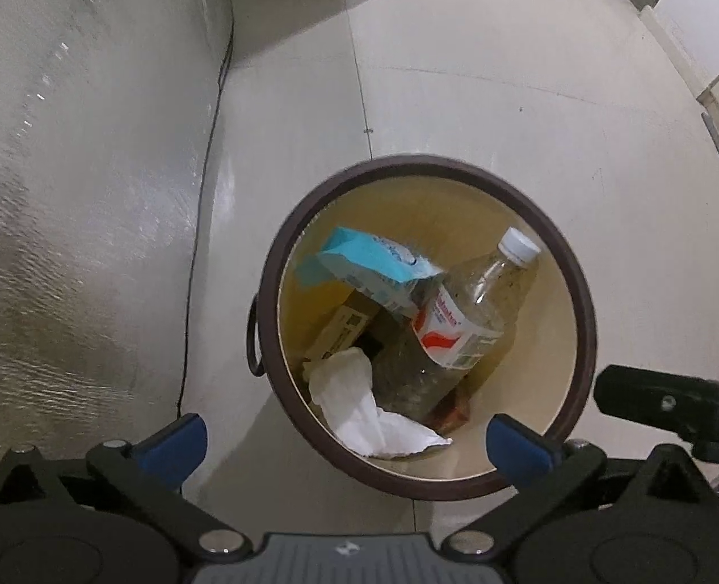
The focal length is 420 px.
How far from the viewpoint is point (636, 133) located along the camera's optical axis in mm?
800

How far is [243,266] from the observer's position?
0.541m

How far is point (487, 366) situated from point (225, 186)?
16.81 inches

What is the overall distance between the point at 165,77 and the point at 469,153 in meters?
0.487

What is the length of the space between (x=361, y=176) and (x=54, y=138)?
0.689 ft

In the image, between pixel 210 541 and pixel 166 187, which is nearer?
pixel 210 541

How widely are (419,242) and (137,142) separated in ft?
0.862

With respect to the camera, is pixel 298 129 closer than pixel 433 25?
Yes

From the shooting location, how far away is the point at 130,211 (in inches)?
12.17

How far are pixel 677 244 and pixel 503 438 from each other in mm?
860

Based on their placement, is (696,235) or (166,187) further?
(696,235)

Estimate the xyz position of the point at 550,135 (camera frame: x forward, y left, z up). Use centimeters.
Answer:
(72.4, -37.0, 30.8)

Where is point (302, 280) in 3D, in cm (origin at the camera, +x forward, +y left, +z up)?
(30.3, 4.1, 0.8)

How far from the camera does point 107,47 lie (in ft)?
0.748

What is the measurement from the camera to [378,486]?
23.2cm

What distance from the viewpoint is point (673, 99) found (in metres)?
0.926

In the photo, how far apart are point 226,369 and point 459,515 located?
346 mm

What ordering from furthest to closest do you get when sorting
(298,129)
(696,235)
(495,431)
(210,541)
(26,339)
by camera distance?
(696,235)
(298,129)
(26,339)
(495,431)
(210,541)

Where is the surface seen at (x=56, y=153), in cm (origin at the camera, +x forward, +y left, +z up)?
(18.8, 17.2, 8.3)

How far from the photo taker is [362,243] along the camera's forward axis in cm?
29.8

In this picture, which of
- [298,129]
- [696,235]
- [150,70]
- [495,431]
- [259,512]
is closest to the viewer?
[495,431]

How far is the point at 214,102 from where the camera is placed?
1.928ft

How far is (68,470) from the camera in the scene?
0.076m
